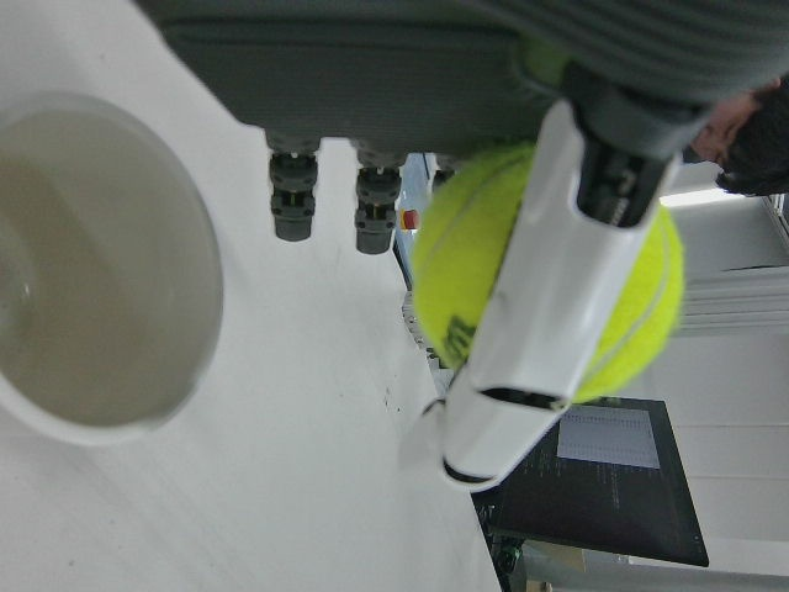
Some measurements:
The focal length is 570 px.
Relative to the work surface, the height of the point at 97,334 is 39 mm.
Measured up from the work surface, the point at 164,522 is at 0 mm.
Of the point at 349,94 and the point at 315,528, the point at 349,94 is higher.
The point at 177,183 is 86 mm above the work surface.
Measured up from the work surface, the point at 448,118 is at 195 mm.
